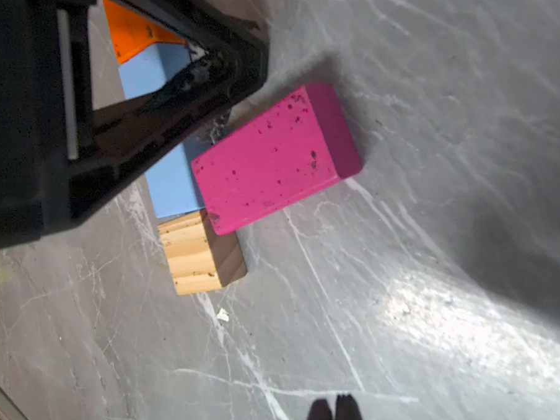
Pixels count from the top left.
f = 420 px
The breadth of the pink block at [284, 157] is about 1 inch.
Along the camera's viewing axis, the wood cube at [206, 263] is 6 inches out.
